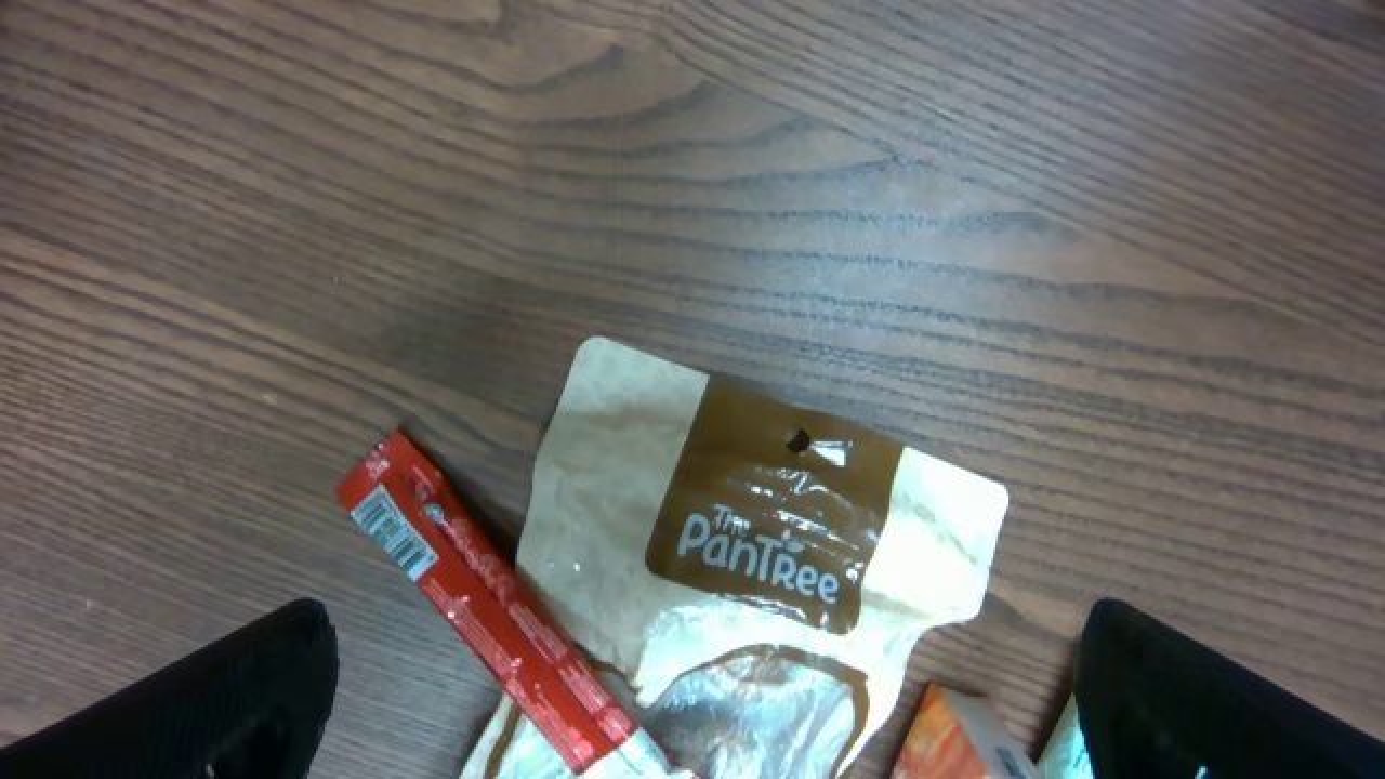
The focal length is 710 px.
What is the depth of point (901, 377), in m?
0.236
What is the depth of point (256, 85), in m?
0.217
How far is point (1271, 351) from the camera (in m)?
0.237
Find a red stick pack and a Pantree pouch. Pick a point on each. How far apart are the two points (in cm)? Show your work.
Red stick pack: at (468, 596), depth ≈ 22.7 cm
Pantree pouch: at (782, 520), depth ≈ 22.1 cm
Offset in the image plane ≈ 10.4 cm
Depth offset = 22.7 − 22.1 = 0.6 cm
Distance = √(offset in the image plane² + depth offset²) = √(10.4² + 0.6²) = 10.4 cm
